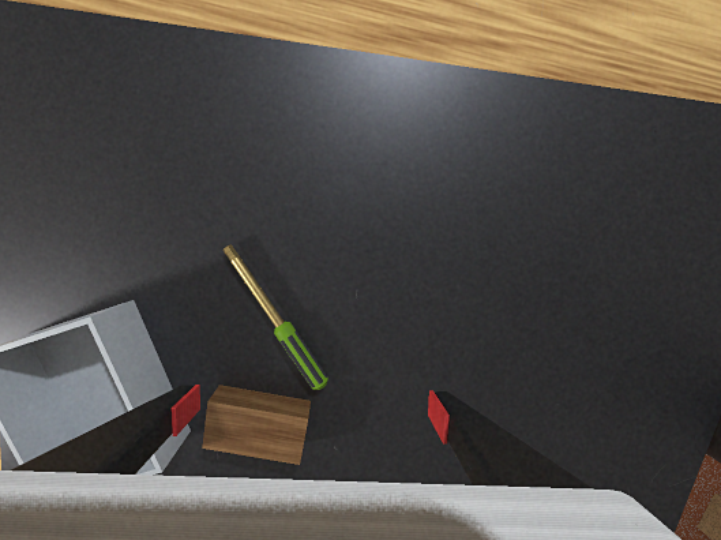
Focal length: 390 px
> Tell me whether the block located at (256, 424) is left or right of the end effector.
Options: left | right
left
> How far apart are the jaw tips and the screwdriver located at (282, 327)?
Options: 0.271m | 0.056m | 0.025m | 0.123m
0.123m
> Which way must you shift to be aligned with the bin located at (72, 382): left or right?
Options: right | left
left
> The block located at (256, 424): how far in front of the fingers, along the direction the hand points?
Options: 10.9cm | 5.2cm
10.9cm
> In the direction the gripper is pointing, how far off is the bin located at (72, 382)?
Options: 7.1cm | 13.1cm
13.1cm
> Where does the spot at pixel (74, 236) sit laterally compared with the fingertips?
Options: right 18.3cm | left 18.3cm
left 18.3cm
